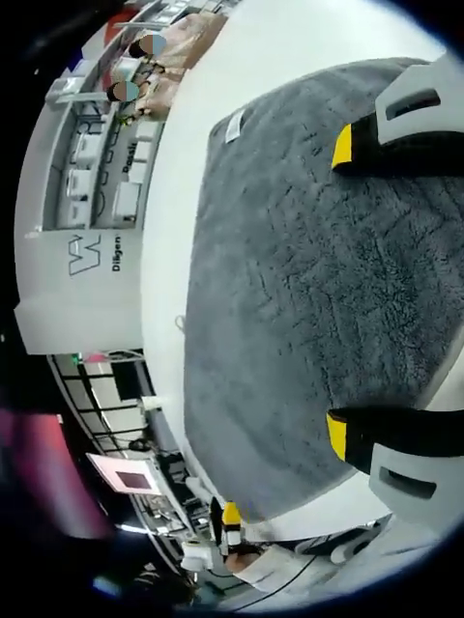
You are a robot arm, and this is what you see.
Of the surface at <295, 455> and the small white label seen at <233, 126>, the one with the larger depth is the small white label seen at <233, 126>.
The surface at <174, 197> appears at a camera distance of 0.421m.
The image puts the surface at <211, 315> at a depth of 0.268m.
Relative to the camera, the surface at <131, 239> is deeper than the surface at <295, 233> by 2.161m.
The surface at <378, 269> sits 0.094m from the camera.
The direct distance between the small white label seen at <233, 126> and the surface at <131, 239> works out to 2.585m.
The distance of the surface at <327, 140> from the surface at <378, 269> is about 0.099m.
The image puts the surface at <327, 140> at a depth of 0.105m.
